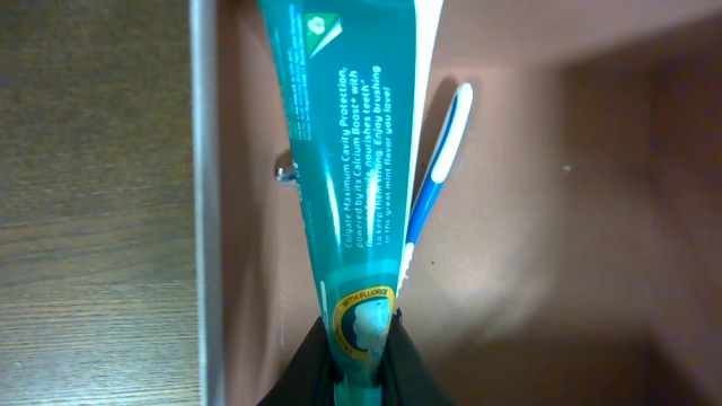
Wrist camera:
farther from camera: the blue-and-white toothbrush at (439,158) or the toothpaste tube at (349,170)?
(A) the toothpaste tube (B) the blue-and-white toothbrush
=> B
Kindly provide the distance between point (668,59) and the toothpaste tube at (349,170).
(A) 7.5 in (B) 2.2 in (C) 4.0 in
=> A
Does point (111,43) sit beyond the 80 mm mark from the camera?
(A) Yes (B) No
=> A
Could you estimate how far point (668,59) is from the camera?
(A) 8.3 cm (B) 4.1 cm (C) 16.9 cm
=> C
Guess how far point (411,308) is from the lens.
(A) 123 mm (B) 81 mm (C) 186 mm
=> C
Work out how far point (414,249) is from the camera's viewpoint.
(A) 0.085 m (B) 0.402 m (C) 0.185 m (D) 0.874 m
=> C
